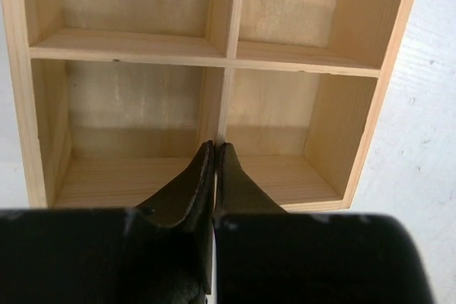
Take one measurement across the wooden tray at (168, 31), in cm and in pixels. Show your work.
Real size: about 15.7 cm
Edges: (10, 60), (394, 60)
Apparent size = 394 - 10 = 384 px
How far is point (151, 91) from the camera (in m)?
0.172
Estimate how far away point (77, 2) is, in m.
0.147
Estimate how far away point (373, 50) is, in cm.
15.2
